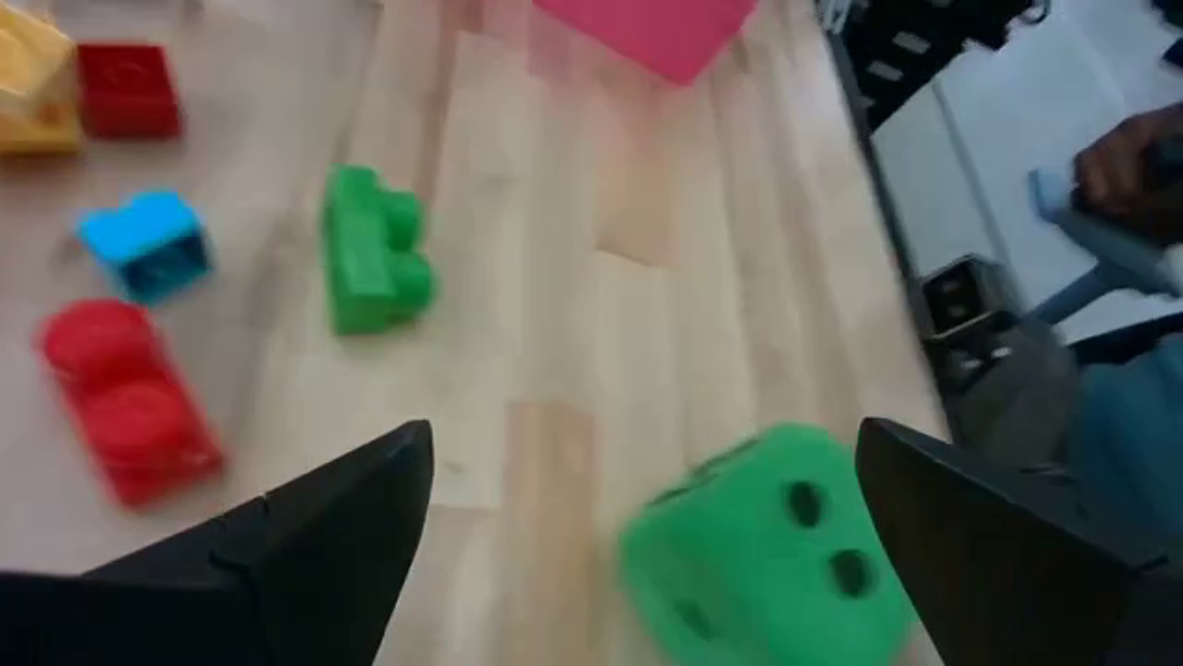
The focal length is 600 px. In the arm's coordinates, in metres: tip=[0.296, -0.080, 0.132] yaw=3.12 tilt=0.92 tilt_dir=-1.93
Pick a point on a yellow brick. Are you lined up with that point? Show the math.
Yellow brick: at (47, 132)
Going straight down, the gripper lands at: (473, 557)
Error right in the image ≈ -0.175 m
Error up in the image ≈ 0.134 m
Image right, in the arm's axes = (cos(yaw), sin(yaw)) = (cos(3.12), sin(3.12)) = (-1.000, 0.022)
Image up, in the arm's axes = (-sin(yaw), cos(yaw)) = (-0.022, -1.000)
Move = error right * image right + error up * image up = -0.175 * (-1.000, 0.022) + 0.134 * (-0.022, -1.000) = (0.172, -0.138) m
Target = tip + move = (0.296, -0.080) + (0.172, -0.138) = (0.468, -0.218) m
Length of the move = sqrt(0.172^2 + (-0.138)^2) = 0.221 m
Lined up (within 0.02 m)? 0.221 >= 0.02, so no
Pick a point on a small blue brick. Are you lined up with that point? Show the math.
Small blue brick: at (141, 237)
Going straight down, the gripper lands at: (473, 557)
Error right in the image ≈ -0.130 m
Error up in the image ≈ 0.090 m
Image right, in the arm's axes = (cos(yaw), sin(yaw)) = (cos(3.12), sin(3.12)) = (-1.000, 0.022)
Image up, in the arm's axes = (-sin(yaw), cos(yaw)) = (-0.022, -1.000)
Move = error right * image right + error up * image up = -0.130 * (-1.000, 0.022) + 0.090 * (-0.022, -1.000) = (0.128, -0.093) m
Target = tip + move = (0.296, -0.080) + (0.128, -0.093) = (0.424, -0.173) m
Length of the move = sqrt(0.128^2 + (-0.093)^2) = 0.158 m
Lined up (within 0.02 m)? 0.158 >= 0.02, so no
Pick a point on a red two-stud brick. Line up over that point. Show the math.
Red two-stud brick: at (124, 82)
Going straight down, the gripper lands at: (473, 557)
Error right in the image ≈ -0.161 m
Error up in the image ≈ 0.167 m
Image right, in the arm's axes = (cos(yaw), sin(yaw)) = (cos(3.12), sin(3.12)) = (-1.000, 0.022)
Image up, in the arm's axes = (-sin(yaw), cos(yaw)) = (-0.022, -1.000)
Move = error right * image right + error up * image up = -0.161 * (-1.000, 0.022) + 0.167 * (-0.022, -1.000) = (0.157, -0.171) m
Target = tip + move = (0.296, -0.080) + (0.157, -0.171) = (0.453, -0.251) m
Length of the move = sqrt(0.157^2 + (-0.171)^2) = 0.232 m
Lined up to begin with (within 0.02 m)? 0.232 >= 0.02, so no
